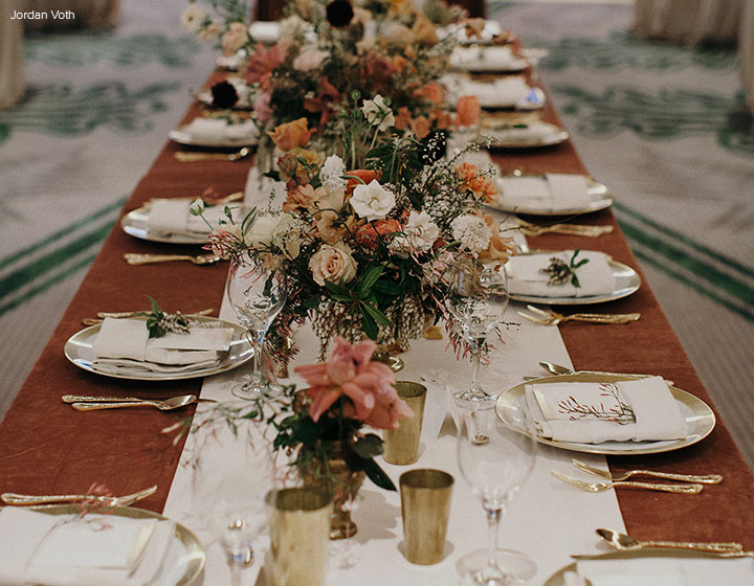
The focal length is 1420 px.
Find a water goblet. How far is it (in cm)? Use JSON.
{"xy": [478, 315], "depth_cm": 184.9}
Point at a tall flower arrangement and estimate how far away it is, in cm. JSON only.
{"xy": [367, 228], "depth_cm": 182.8}
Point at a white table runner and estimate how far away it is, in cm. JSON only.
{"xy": [378, 510], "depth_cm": 164.5}
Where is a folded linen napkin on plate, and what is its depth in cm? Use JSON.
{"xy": [606, 410], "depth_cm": 179.4}
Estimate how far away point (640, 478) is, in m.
1.72
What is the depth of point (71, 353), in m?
1.98
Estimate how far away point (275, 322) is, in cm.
190.3
